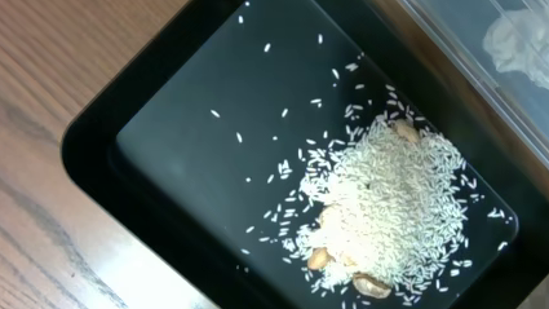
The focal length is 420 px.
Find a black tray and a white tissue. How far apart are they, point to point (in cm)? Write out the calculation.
Black tray: pixel (158, 160), depth ≈ 27.1 cm
White tissue: pixel (530, 52), depth ≈ 23.9 cm
Difference across the image ≈ 23.3 cm
Depth difference = 27.1 - 23.9 = 3.2 cm
Distance = √(difference across the image² + depth difference²) = √(23.3² + 3.2²) = 23.5 cm
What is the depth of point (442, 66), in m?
0.287
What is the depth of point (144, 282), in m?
0.280
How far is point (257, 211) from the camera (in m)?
0.282
